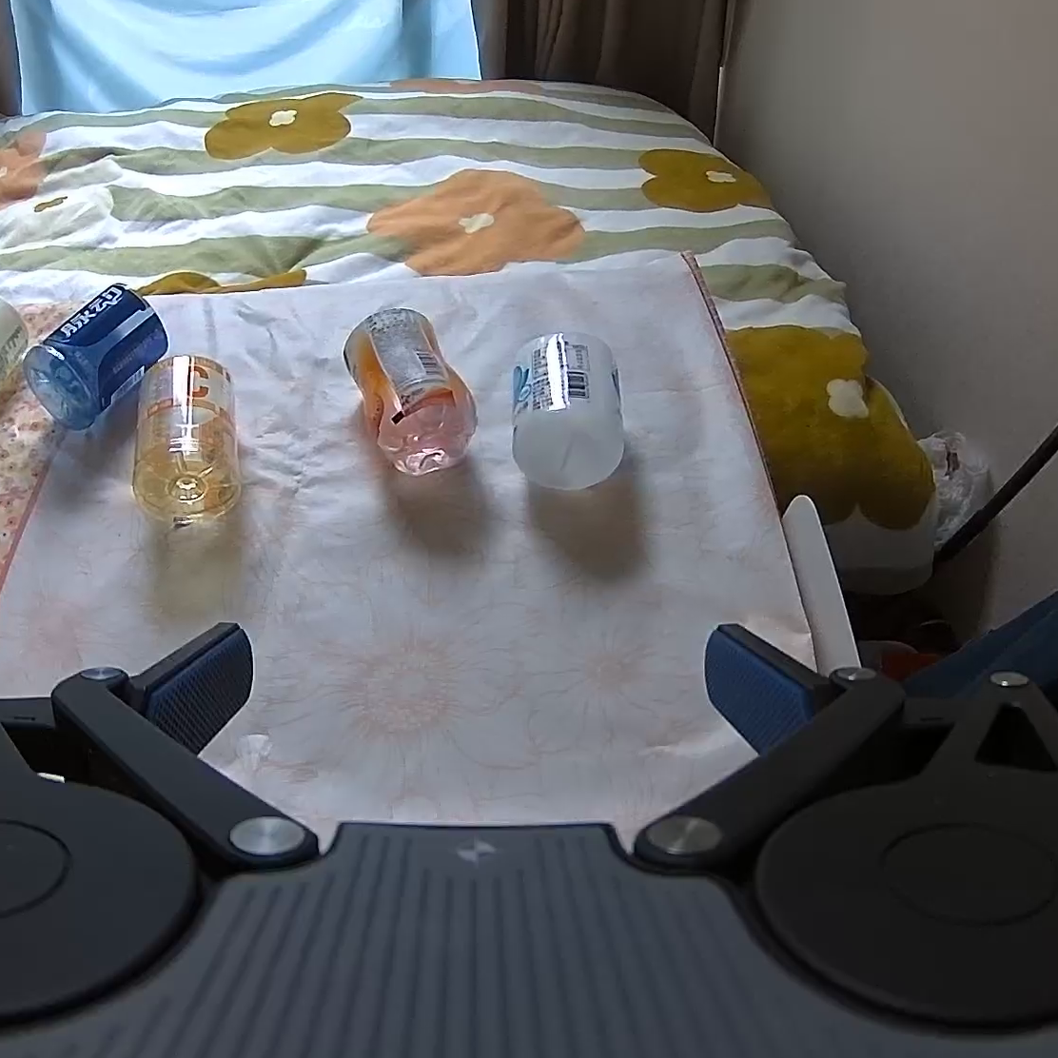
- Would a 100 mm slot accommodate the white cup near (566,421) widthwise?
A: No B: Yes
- B
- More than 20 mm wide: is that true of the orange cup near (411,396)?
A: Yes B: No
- A
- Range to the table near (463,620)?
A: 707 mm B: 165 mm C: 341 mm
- C
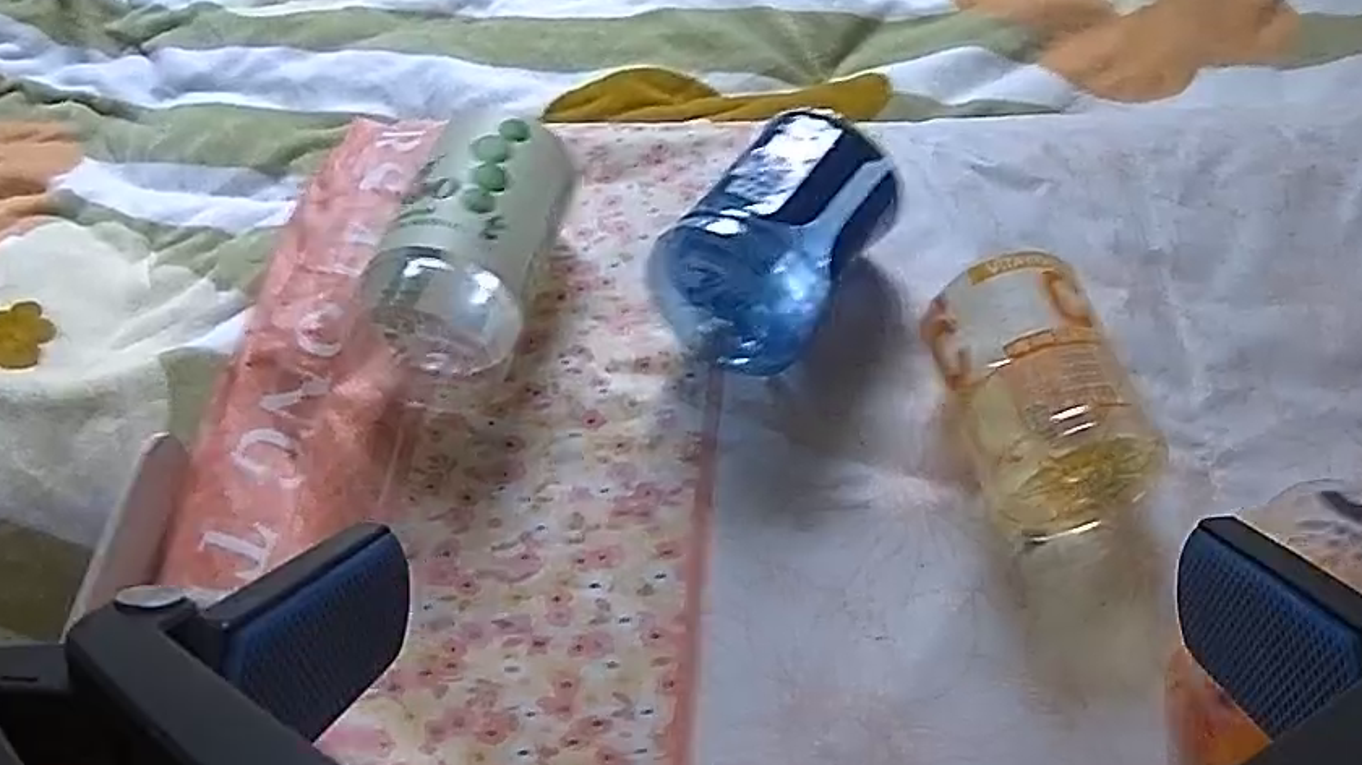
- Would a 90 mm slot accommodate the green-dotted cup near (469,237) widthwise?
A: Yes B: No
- A
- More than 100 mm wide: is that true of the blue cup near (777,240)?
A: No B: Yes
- A
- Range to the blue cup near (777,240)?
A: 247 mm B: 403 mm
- B
